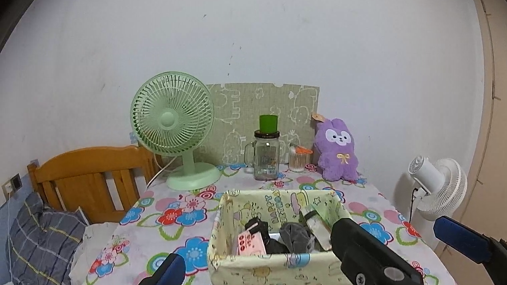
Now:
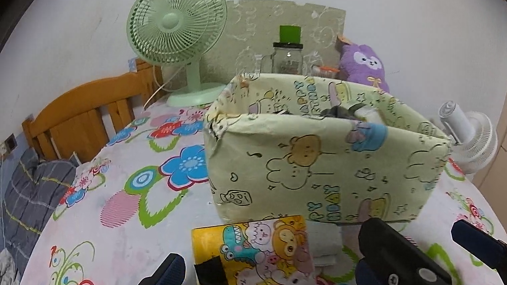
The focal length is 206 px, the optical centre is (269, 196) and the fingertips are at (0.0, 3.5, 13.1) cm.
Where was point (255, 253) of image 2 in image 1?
out of view
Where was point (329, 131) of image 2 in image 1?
[273, 263]
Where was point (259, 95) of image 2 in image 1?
[240, 206]
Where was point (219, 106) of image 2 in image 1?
[214, 241]
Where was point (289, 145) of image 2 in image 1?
[252, 270]
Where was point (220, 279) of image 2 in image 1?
out of view
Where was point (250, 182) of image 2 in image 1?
[234, 284]
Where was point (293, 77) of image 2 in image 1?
[264, 192]
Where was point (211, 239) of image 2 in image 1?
out of view
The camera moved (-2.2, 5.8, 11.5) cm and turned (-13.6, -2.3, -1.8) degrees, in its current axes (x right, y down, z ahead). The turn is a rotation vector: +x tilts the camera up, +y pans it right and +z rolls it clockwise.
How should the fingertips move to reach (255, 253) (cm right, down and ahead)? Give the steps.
In image 1: out of view, so can't triangulate
Depth ≈ 12.2 cm
Right of the camera = (x − centre x) × depth / focal length = (255 − 269) × 12.2 / 206 = -0.8 cm
Down from the camera = (y − centre y) × depth / focal length = (253 − 196) × 12.2 / 206 = 3.4 cm
From the fingertips = (right, down, depth) − fingertips = (-0.8, 3.4, 12.2) − (0.0, 3.5, 13.1) = (-0.8, -0.1, -0.9) cm
Would closing now pinch that exact spot? yes
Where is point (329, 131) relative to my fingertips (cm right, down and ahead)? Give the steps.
In image 1: (273, 263)
Lens distortion: too large to triangulate
Depth ≈ 11.1 cm
Right of the camera ≈ 3.5 cm
Down from the camera ≈ -3.8 cm
From the fingertips = (right, down, depth) − fingertips = (3.5, -3.8, 11.1) − (0.0, 3.5, 13.1) = (3.5, -7.3, -2.0) cm
Would closing now pinch that exact spot? no
